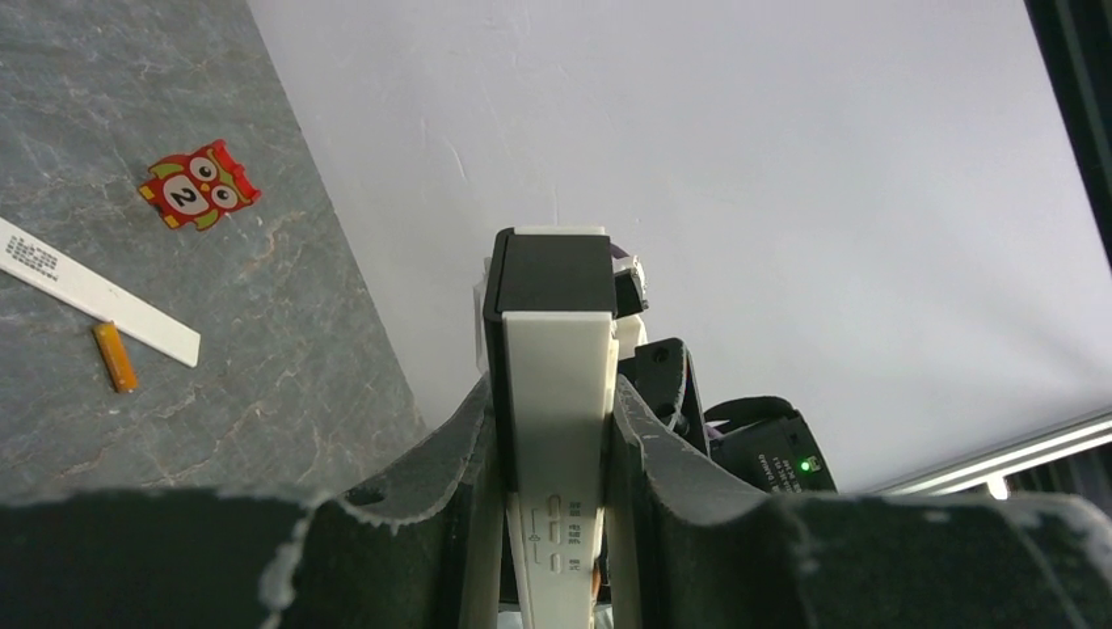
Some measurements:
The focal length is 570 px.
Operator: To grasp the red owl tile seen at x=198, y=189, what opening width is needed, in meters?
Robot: about 0.069m
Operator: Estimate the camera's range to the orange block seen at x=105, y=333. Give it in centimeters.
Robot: about 33.1cm
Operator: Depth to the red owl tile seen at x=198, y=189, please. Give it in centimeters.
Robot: about 41.3cm
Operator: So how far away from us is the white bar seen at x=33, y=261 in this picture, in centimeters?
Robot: about 30.7cm
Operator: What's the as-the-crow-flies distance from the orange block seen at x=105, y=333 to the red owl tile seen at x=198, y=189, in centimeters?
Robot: about 13.2cm
